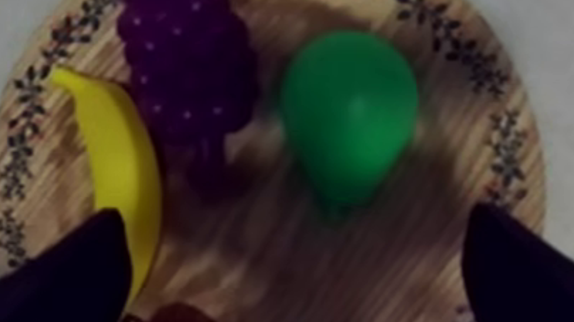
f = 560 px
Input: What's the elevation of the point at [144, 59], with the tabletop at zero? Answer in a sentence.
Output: It's 5 cm up.
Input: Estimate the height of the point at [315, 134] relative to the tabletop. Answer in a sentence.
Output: It's 6 cm up.
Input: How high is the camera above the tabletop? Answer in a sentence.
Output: The camera is at 28 cm.
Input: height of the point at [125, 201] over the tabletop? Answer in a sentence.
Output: Its height is 4 cm.
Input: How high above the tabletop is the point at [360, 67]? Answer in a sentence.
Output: It's 6 cm up.
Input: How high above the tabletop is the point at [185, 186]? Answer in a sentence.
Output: It's 0 cm up.
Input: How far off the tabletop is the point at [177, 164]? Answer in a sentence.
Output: Its height is 0 cm.
